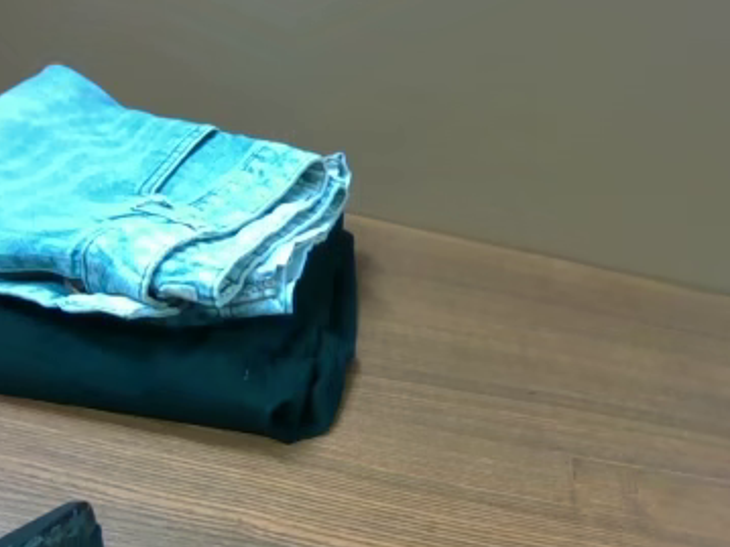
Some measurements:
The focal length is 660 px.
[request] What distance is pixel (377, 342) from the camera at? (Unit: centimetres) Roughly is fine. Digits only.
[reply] 45
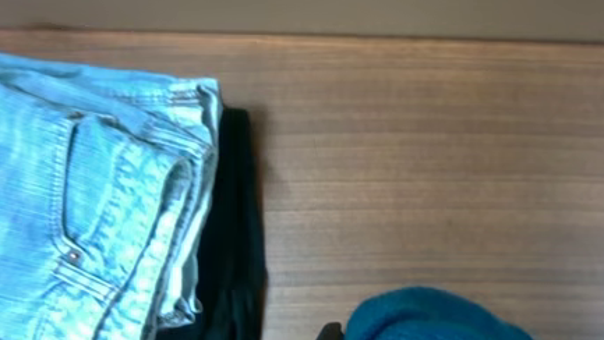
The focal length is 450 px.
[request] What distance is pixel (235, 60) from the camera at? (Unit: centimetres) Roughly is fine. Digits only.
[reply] 47
